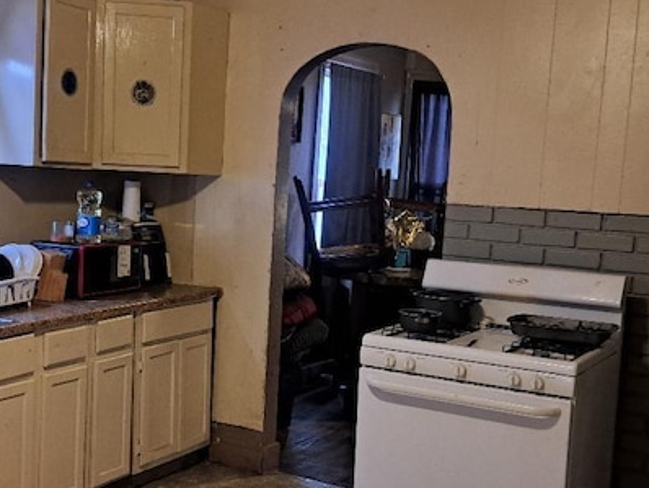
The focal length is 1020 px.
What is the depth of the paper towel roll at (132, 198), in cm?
476.2
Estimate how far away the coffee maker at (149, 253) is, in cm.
471.9
